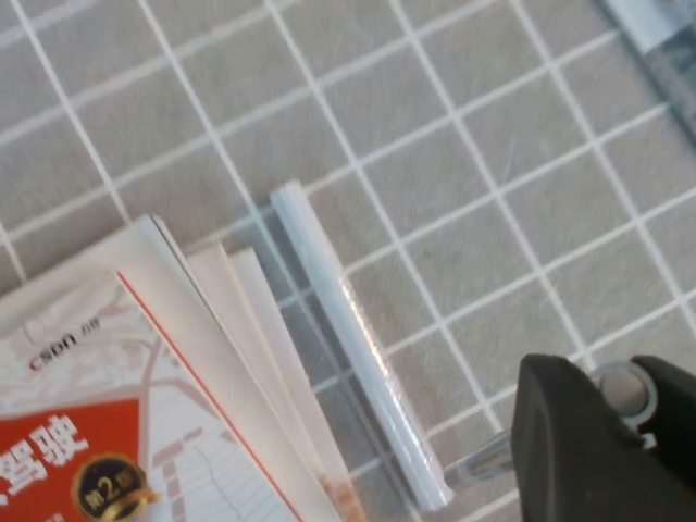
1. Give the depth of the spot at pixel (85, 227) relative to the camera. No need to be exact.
28 cm.
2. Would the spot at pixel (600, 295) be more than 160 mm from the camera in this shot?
Yes.
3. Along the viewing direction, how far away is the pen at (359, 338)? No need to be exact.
27 cm.
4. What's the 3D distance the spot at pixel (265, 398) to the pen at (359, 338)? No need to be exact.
4 cm.
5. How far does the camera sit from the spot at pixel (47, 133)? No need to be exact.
28 cm.
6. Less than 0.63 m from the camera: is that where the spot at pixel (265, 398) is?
Yes.
